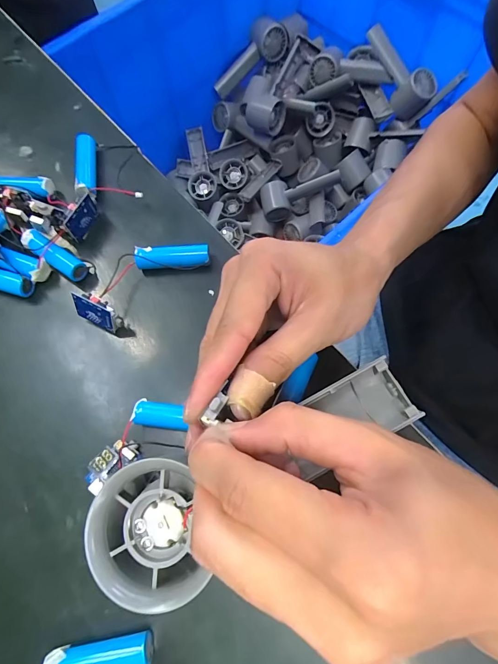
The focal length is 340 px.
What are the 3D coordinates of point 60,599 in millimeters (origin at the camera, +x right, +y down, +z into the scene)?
(-101, 144, 173)

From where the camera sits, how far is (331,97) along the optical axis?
672 millimetres

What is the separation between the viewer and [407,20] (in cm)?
59.1

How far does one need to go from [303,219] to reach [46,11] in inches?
20.75

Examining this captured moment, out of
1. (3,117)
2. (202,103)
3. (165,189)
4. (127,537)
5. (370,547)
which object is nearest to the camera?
(370,547)

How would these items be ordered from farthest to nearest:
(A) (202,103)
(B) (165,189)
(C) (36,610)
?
1. (A) (202,103)
2. (B) (165,189)
3. (C) (36,610)

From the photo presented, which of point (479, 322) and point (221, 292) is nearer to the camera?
point (221, 292)

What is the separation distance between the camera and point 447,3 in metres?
0.56

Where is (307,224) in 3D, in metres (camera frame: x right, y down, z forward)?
(0.115, -0.212, 0.686)

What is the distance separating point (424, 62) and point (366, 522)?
772mm

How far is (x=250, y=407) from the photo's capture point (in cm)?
14.5

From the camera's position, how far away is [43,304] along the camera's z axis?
0.24 meters

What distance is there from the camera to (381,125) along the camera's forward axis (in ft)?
2.16

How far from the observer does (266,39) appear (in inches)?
25.12

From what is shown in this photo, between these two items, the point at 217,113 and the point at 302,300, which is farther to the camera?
the point at 217,113

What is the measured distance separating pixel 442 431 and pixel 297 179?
1.826 feet

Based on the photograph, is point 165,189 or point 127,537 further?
point 165,189

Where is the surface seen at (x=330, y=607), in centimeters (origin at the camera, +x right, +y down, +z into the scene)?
(2.1, 7.3, 8.6)

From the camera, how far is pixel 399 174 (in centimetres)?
28.5

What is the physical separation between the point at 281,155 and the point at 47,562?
70.5 cm

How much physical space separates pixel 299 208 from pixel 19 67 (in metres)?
0.51

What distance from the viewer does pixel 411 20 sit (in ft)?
1.93

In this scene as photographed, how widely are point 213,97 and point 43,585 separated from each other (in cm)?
78.7
